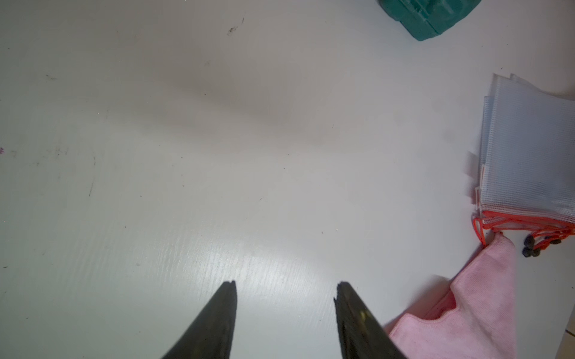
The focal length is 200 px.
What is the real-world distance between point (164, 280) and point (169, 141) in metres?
0.12

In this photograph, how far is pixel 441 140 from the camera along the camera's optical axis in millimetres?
259

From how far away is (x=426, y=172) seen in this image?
0.26 m

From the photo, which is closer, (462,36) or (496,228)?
(462,36)

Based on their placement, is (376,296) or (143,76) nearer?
(143,76)

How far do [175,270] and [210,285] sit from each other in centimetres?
3.6

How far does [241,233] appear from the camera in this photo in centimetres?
20.2

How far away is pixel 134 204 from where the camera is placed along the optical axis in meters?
0.17

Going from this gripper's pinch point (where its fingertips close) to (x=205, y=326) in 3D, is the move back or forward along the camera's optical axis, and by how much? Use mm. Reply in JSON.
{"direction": "back", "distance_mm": 28}

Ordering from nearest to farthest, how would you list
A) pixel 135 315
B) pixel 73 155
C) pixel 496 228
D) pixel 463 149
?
pixel 73 155 < pixel 135 315 < pixel 463 149 < pixel 496 228

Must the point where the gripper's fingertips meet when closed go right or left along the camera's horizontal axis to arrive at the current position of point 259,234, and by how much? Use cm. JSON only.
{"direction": "left", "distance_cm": 2.8}

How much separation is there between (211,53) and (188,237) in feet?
0.51

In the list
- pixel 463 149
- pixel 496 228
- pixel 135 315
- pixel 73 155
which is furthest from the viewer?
pixel 496 228

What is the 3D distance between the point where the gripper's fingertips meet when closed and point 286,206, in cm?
11.8

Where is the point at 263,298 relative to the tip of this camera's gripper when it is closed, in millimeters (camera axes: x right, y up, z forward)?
(-25, -71, 123)

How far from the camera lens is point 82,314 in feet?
0.56

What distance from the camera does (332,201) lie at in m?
0.23

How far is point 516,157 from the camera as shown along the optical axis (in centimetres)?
30.2

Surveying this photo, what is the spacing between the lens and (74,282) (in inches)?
6.58

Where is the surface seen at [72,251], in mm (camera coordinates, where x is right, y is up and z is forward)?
(-175, -56, 164)

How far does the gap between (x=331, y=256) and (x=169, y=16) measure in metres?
0.27

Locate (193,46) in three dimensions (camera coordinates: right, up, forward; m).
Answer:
(-0.078, 0.105, 0.169)

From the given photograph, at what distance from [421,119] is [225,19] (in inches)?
9.35

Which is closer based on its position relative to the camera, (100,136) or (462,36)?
(100,136)

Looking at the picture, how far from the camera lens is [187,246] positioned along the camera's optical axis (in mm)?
189

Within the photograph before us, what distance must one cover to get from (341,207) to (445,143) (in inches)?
6.53

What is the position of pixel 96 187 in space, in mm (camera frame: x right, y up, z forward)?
(-155, -6, 163)
